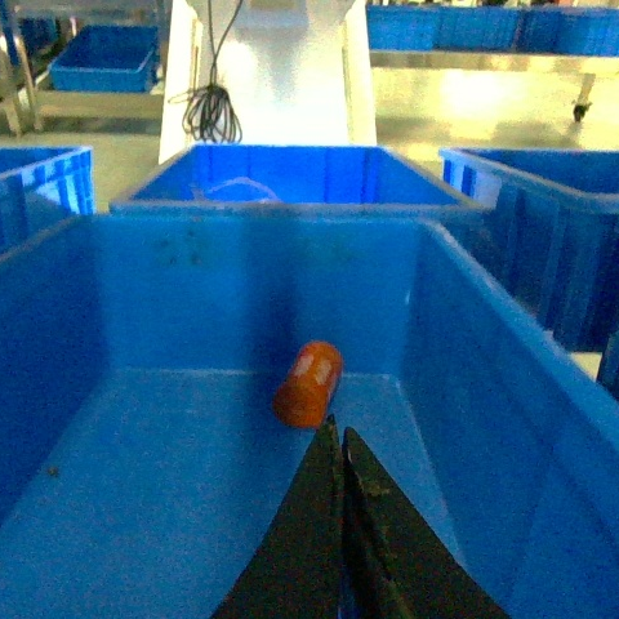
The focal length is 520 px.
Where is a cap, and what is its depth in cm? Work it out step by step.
Pixel: (310, 382)
Opposite edges: (288, 376), (333, 393)
Apparent size = sqrt((333 - 288)**2 + (393 - 376)**2) = 48 px
Physical size ~ 3.9 cm
Distance from the camera = focal length * physical size / apparent size = 520 * 3.9 / 48 = 42.2 cm
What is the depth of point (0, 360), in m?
0.33
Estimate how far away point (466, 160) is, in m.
0.78
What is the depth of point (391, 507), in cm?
7.4
